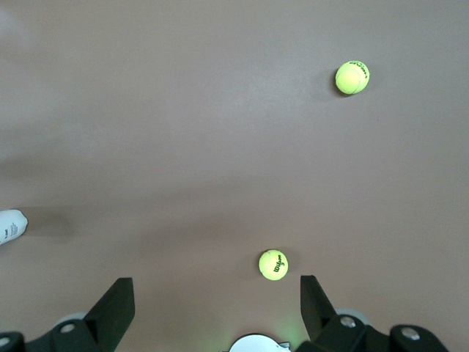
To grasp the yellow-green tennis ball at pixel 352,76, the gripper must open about 2.5 in.
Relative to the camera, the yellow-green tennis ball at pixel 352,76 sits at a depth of 22.6 in.
